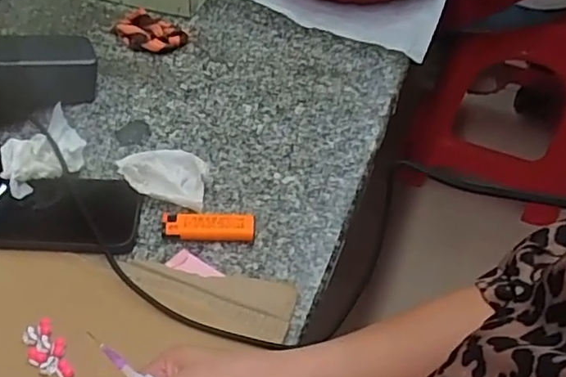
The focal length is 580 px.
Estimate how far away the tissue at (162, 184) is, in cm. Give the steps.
Edges: (116, 161), (205, 188)
Physical size ≈ 8.7 cm
Size in the image = √((205 - 116)² + (188 - 161)²) = 93 px
Depth = focal length · physical size / size in the image = 580 · 8.7 / 93 = 54.3 cm
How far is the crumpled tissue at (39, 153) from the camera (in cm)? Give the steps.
Edges: (1, 178), (74, 129)
Physical size ≈ 8.5 cm
Size in the image = √((74 - 1)² + (178 - 129)²) = 88 px
Depth = focal length · physical size / size in the image = 580 · 8.5 / 88 = 56.0 cm
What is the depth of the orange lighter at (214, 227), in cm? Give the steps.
Edges: (161, 226), (255, 228)
Physical size ≈ 8.3 cm
Size in the image = √((255 - 161)² + (228 - 226)²) = 94 px
Depth = focal length · physical size / size in the image = 580 · 8.3 / 94 = 51.2 cm
